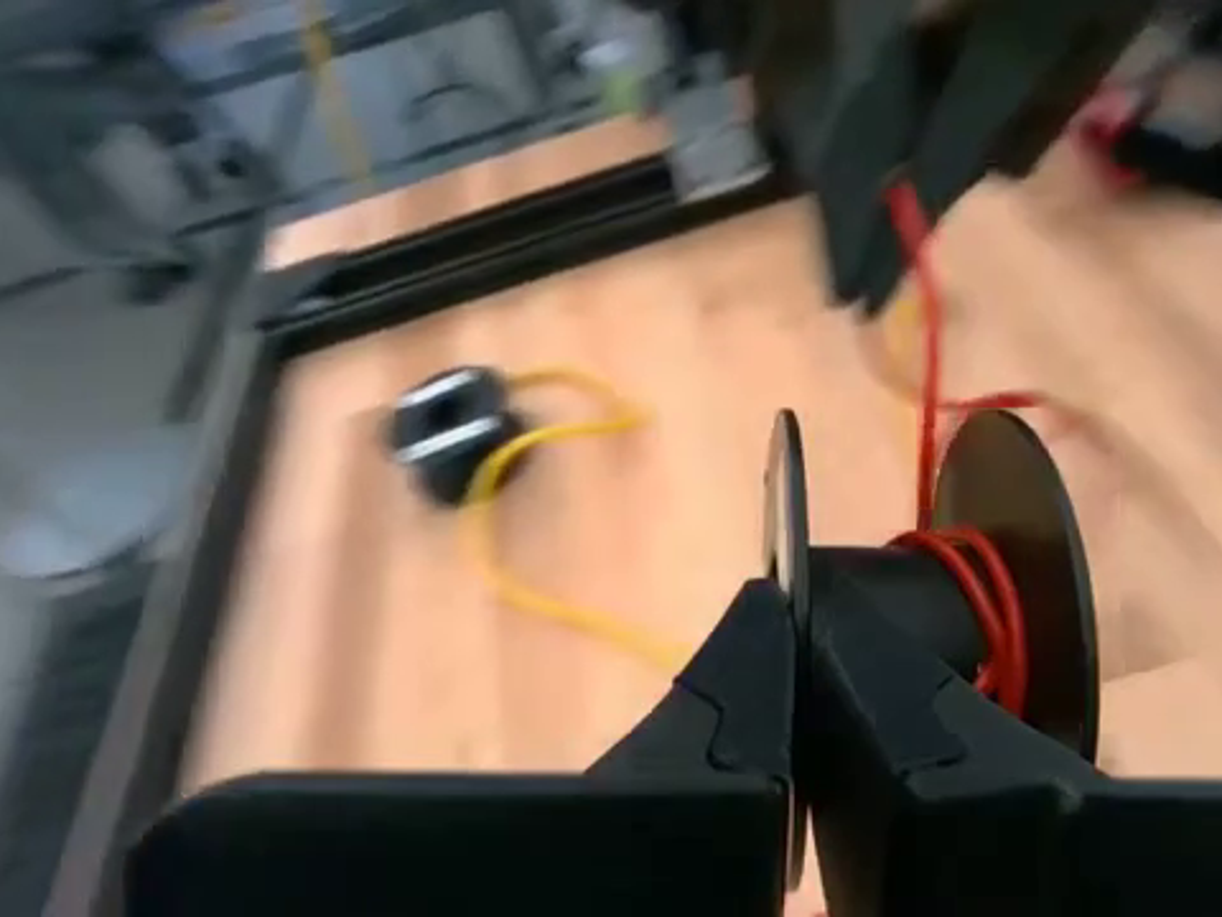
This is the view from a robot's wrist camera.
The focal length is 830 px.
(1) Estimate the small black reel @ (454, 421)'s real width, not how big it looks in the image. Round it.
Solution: 6 centimetres
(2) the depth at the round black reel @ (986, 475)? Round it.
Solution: 13 centimetres
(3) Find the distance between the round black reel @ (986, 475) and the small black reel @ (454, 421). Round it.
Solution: 33 centimetres
